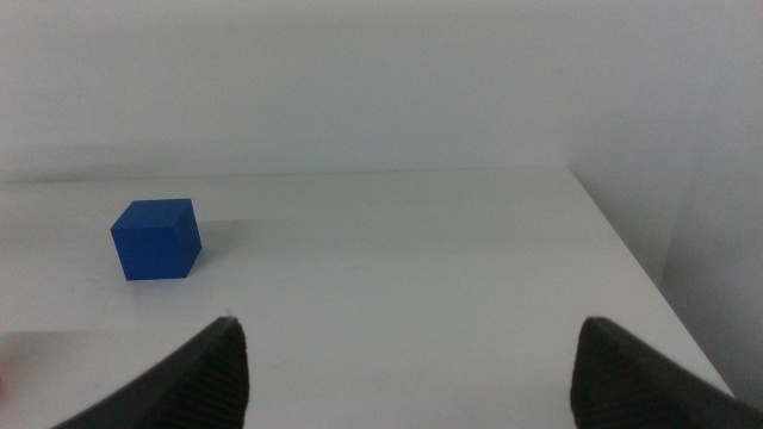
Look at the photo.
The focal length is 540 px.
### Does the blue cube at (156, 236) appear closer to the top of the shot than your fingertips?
Yes.

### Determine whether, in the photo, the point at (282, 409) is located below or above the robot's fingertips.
In the photo, the point at (282, 409) is below the robot's fingertips.

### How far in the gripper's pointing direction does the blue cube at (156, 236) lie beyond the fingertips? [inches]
Along the gripper's pointing direction, the blue cube at (156, 236) lies ahead of the fingertips by 12 inches.

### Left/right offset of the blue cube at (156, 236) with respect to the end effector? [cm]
The lateral move that lines the hand up with the blue cube at (156, 236) is 19 centimeters to the left.

